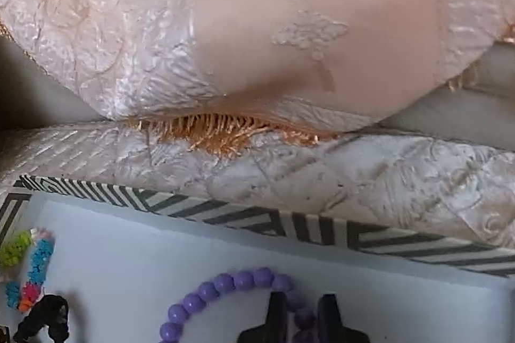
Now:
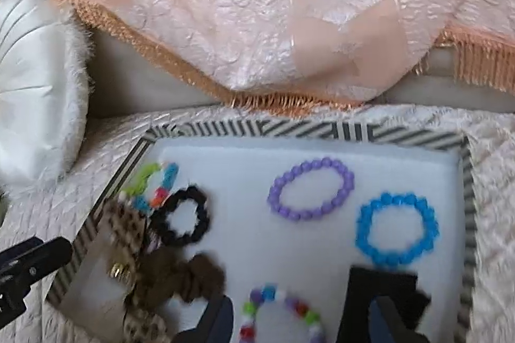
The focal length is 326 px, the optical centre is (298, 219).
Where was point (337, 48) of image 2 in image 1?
[286, 34]
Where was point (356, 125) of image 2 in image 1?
[323, 220]
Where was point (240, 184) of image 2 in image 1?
[121, 299]
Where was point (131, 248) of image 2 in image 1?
out of view
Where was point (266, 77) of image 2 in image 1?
[152, 99]
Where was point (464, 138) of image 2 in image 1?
out of view
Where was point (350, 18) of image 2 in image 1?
out of view
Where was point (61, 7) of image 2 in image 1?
out of view
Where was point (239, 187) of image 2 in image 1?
[120, 308]
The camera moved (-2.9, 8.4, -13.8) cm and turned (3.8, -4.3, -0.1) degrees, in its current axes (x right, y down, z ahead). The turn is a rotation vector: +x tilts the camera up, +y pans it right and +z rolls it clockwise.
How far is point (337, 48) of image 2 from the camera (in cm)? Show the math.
In image 1: (286, 34)
Lens distortion: too large to triangulate
Depth by eye: about 24.9 cm
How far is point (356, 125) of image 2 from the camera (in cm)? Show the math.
In image 1: (323, 220)
Lens distortion: small
Corrected for the turn = (323, 220) rotated by (-3.8, 4.3, 0.1) degrees = (348, 242)
Parallax in y = 242 - 125 = 117 px
Pixels from centre = 242 - 219 = 23 px
Depth = (focal length * move down - pixels from centre * move ahead) / parallax = (326 * 8.4 - 23 * (-13.8)) / 117 = (2738.4 - (-317.4)) / 117 = 3055.8 / 117 = 26.1 cm
